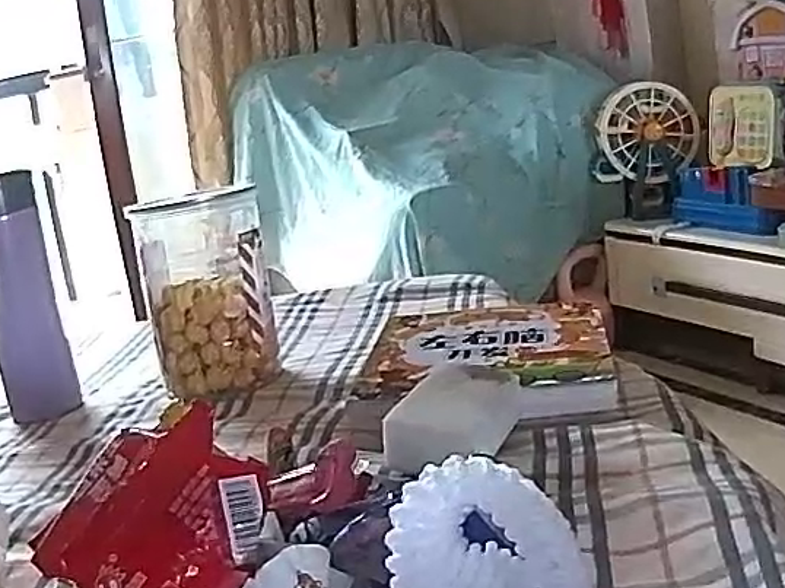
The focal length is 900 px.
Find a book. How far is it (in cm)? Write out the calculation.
Position in the image: (559, 349)
Opposite edges: (369, 356), (612, 356)
Apparent span = 612 - 369 = 243 px
Actual span ≈ 16.0 cm
Distance = focal length · actual span / apparent span = 900 · 16.0 / 243 = 59.3 cm
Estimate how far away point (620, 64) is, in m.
2.199
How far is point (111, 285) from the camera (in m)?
2.879
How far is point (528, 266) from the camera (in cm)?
204.3
